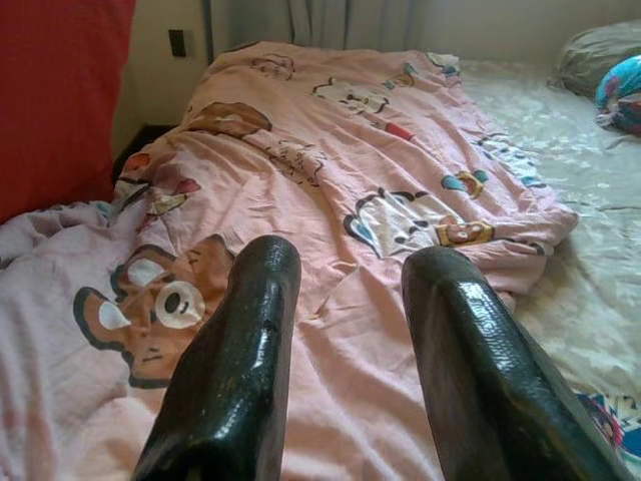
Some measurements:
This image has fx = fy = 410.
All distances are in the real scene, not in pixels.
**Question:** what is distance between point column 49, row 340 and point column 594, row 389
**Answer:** Roughly 52.9cm.

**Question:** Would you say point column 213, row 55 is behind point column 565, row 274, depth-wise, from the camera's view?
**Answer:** Yep.

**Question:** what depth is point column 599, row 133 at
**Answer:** Roughly 95.2cm.

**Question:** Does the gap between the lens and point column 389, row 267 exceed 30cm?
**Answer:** Yep.

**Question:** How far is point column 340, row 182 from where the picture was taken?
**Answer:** Roughly 63.3cm.

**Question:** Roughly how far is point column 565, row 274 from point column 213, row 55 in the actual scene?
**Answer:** Roughly 118.3cm.

